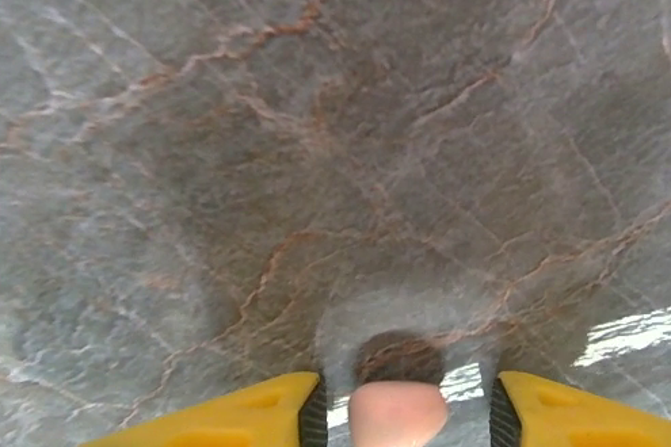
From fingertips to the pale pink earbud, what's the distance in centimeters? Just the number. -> 0.8
